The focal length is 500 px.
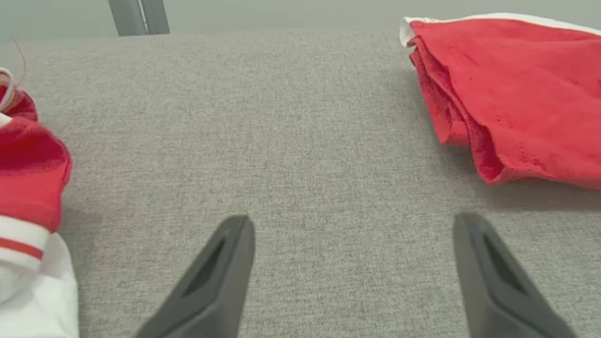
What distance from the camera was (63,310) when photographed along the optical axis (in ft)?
0.620

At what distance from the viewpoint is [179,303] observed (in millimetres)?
85

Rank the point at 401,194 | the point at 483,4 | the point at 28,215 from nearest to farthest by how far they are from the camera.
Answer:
the point at 28,215, the point at 401,194, the point at 483,4

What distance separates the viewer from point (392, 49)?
1.194 feet

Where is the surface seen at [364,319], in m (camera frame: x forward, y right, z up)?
(0.191, 0.025, -0.059)

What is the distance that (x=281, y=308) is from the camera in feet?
0.641

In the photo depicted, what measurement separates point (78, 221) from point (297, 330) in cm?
11.7

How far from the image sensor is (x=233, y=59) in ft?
1.172

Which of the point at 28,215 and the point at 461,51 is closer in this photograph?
the point at 28,215

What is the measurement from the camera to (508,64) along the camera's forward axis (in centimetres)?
26.1

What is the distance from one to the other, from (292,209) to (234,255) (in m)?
0.137

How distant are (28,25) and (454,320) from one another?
0.688 meters

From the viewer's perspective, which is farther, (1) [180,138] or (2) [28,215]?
(1) [180,138]

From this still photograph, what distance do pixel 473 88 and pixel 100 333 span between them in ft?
0.660

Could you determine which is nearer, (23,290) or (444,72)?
(23,290)

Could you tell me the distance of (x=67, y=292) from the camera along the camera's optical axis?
0.194 metres

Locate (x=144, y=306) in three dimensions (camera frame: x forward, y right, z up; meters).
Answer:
(0.199, -0.061, -0.055)

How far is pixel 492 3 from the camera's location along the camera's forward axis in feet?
2.294

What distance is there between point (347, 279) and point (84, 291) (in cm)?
10.7

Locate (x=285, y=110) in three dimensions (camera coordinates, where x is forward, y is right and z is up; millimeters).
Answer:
(302, -8, 35)

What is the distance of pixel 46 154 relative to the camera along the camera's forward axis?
207 mm

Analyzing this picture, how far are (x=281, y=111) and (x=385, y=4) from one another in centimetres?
45.4

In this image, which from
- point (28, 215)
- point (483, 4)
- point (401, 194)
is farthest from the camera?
point (483, 4)
